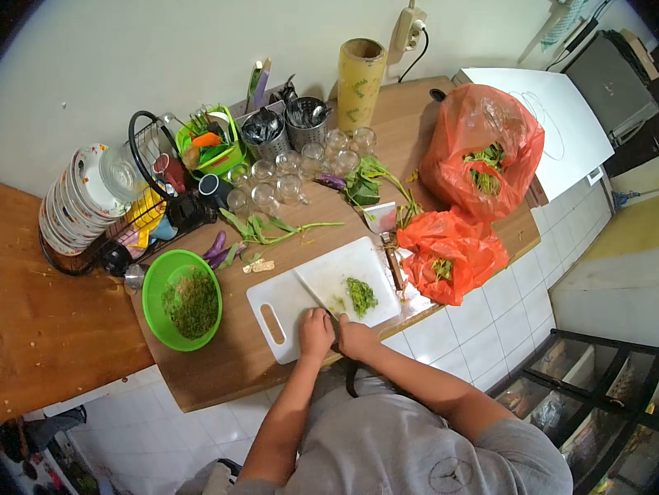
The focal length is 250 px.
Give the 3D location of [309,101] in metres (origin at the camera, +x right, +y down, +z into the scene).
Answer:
(-0.057, -0.405, 0.618)

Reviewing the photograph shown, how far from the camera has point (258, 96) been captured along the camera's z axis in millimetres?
514

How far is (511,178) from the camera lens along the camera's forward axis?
1.896 feet

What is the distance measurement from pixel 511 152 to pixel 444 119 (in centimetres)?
21.5

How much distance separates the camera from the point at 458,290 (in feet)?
1.875

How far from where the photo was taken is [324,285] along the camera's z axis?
662 millimetres

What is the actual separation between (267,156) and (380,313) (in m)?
0.513

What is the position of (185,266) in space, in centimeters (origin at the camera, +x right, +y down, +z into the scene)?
(-42.3, 5.2, 65.4)

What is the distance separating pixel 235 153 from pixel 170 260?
362mm

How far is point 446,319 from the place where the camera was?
1322 mm

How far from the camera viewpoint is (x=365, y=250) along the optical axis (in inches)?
26.38

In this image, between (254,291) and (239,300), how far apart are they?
0.050 m

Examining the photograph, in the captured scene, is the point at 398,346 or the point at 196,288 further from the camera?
the point at 398,346

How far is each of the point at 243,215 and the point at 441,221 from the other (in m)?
0.525

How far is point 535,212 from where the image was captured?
142.1 centimetres

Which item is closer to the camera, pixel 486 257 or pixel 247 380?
pixel 486 257

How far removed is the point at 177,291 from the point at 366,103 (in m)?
0.733

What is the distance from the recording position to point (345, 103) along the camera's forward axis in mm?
571

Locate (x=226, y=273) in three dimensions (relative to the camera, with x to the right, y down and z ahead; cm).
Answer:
(-28.7, 7.1, 66.4)

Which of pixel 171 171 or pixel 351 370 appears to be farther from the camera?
pixel 171 171

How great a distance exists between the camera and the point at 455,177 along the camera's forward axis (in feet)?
1.729
